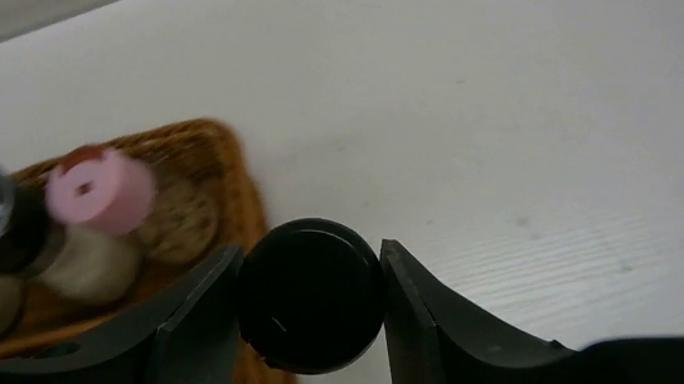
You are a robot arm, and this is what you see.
<question>How long is the pink-lidded jar at (103,190) physically? I need it in centimeters.</question>
<answer>11.5</answer>
<question>For a two-finger grasp, how wide is the pink-lidded jar at (103,190)? I need it in centimeters.</question>
<answer>4.5</answer>
<question>Range to the pink-lidded jar at (103,190)? I need it in centimeters.</question>
<answer>26.8</answer>
